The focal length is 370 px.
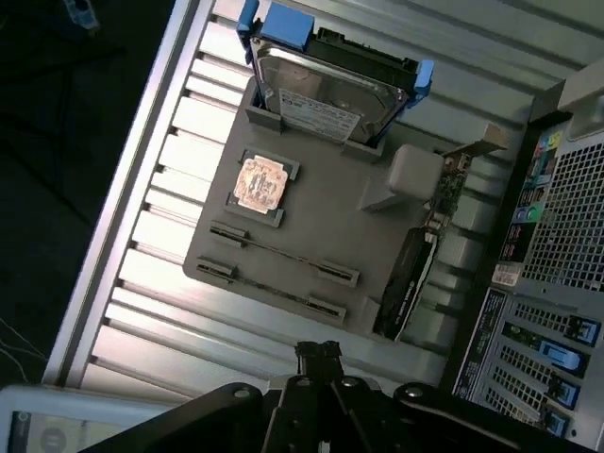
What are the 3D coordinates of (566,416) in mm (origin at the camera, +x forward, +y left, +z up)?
(224, -162, -113)

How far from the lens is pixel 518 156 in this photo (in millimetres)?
355

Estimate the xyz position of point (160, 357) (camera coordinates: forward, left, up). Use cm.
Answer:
(36.4, 13.8, -12.4)

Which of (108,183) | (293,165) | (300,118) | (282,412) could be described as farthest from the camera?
(108,183)

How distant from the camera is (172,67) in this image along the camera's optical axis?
1.210 feet

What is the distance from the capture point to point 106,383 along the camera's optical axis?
362mm

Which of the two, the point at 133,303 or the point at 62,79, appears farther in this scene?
the point at 62,79

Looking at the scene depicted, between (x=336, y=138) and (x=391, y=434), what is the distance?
0.287 meters

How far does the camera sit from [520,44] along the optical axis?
0.372 meters

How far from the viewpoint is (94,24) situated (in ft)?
3.810

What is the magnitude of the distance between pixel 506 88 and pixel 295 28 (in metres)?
0.268

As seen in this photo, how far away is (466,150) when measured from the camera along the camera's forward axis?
274mm

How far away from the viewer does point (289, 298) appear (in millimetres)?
354

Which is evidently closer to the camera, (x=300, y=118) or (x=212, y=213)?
(x=300, y=118)

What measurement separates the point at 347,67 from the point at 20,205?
1309mm

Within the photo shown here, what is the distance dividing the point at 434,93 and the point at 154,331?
366 mm

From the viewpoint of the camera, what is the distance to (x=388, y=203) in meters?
0.278

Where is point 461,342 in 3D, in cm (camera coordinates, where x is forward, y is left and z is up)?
(35.3, -15.4, -10.6)

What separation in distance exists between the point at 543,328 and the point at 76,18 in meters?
1.443

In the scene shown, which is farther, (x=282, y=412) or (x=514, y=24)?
(x=514, y=24)

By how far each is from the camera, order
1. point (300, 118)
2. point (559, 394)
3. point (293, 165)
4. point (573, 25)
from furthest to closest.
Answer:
point (573, 25)
point (293, 165)
point (300, 118)
point (559, 394)

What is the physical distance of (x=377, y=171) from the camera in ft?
1.179

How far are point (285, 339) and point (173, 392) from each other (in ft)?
0.401
